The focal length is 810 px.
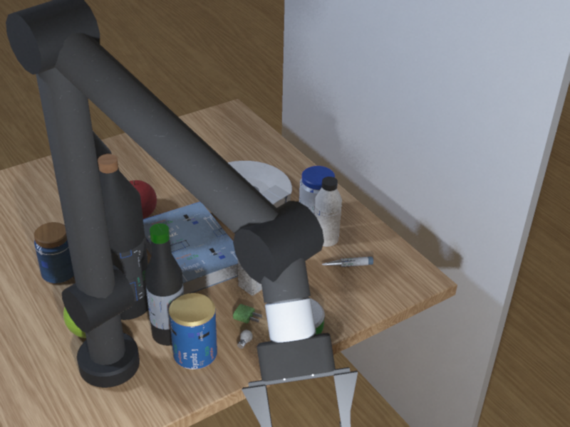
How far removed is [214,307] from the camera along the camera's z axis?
129.8 cm

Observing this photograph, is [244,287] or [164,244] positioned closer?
[164,244]

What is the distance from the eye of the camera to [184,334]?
128.0 centimetres

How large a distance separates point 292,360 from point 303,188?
26.42 inches

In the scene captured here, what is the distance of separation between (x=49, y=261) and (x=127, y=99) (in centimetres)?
59.7

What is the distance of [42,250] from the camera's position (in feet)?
4.713

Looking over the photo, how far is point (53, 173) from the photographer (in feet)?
5.788

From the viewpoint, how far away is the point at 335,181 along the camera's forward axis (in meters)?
1.523

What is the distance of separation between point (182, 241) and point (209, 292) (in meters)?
0.125

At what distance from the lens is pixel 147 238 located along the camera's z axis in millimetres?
1546

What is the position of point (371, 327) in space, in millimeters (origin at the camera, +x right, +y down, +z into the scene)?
(152, 201, 1425)

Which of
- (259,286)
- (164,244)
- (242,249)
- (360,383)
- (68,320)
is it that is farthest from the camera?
(360,383)

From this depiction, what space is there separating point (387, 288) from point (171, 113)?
0.675 metres

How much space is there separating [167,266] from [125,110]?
1.286ft

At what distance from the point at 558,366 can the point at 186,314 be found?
1416 millimetres

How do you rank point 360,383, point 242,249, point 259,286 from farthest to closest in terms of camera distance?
point 360,383 > point 259,286 > point 242,249

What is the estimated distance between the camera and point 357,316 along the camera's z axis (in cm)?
143.9

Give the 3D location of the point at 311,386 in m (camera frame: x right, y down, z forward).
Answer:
(0.072, 0.477, 2.231)

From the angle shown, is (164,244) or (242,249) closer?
(242,249)

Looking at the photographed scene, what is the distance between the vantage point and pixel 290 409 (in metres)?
2.166

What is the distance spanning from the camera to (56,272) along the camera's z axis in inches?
57.75

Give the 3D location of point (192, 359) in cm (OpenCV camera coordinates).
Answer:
(-15.0, 23.8, 131.4)

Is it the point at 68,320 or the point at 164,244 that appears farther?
the point at 68,320
